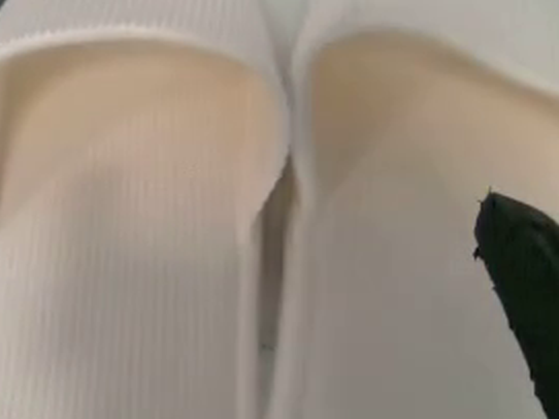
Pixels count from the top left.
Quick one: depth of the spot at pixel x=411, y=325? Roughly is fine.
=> Maybe 207 millimetres.
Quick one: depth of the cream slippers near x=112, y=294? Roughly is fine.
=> Maybe 194 millimetres.
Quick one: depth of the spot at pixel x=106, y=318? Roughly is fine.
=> Maybe 191 millimetres.
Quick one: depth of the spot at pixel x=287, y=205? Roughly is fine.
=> Maybe 227 millimetres.
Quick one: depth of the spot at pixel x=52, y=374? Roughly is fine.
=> Maybe 180 millimetres.
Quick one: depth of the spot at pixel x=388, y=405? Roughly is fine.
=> Maybe 191 millimetres.
